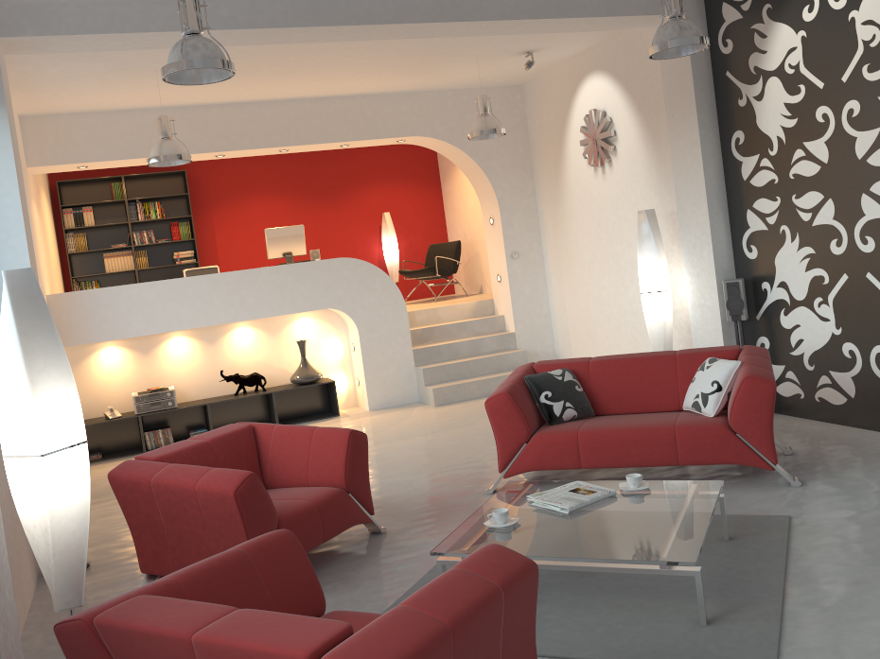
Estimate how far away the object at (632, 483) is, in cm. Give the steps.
Edge pixels: (618, 484), (649, 484)
Real size ≈ 15.7 cm
Size in pixels = 649 - 618 = 31 px
Focal length ≈ 840 px
Depth = focal length · real size / size in pixels = 840 · 15.7 / 31 = 425.4 cm
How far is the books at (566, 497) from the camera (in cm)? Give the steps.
Edge pixels: (528, 501), (616, 492)
Real size ≈ 45.1 cm
Size in pixels = √((616 - 528)² + (501 - 492)²) = 88 px
Depth = focal length · real size / size in pixels = 840 · 45.1 / 88 = 430.5 cm
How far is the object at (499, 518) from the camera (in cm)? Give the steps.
Edge pixels: (485, 520), (519, 518)
Real size ≈ 16.4 cm
Size in pixels = √((519 - 485)² + (520 - 518)²) = 34 px
Depth = focal length · real size / size in pixels = 840 · 16.4 / 34 = 405.2 cm
